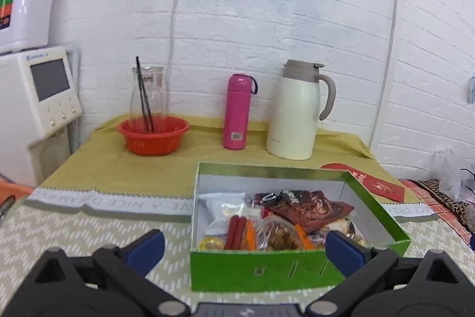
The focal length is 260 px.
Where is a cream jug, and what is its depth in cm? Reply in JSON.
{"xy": [293, 112], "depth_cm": 63.6}
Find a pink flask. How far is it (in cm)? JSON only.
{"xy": [237, 112], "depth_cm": 65.7}
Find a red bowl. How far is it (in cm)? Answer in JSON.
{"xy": [152, 136], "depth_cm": 54.0}
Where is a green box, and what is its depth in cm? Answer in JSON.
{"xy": [258, 268], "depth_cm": 25.8}
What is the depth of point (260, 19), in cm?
62.6
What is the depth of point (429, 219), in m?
0.462
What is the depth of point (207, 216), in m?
0.401
